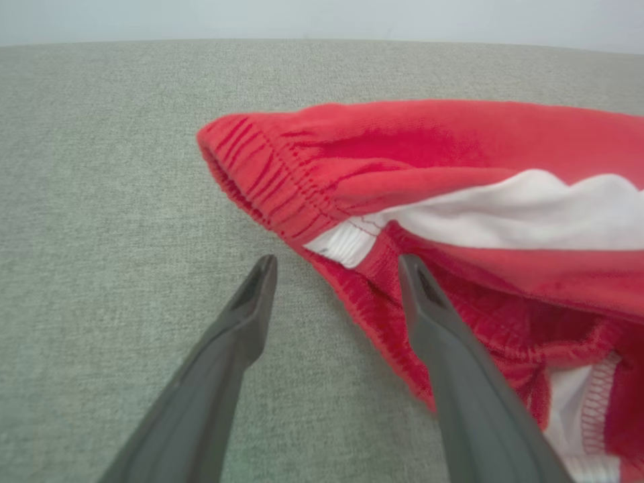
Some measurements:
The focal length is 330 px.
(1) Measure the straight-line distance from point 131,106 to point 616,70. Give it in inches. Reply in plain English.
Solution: As the crow flies, point 131,106 to point 616,70 is 15.8 in.
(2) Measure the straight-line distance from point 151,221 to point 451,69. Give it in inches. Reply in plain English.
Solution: As the crow flies, point 151,221 to point 451,69 is 9.5 in.
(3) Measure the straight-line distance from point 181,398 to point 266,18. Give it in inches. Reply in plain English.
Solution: As the crow flies, point 181,398 to point 266,18 is 18.1 in.
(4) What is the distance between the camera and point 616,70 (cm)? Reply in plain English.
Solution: Measured from the camera, point 616,70 is 28.4 cm away.
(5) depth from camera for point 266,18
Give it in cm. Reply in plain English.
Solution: Along the camera's viewing axis, point 266,18 is 40.7 cm out.
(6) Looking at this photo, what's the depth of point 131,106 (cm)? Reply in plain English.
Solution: Point 131,106 appears at a camera distance of 19.8 cm.
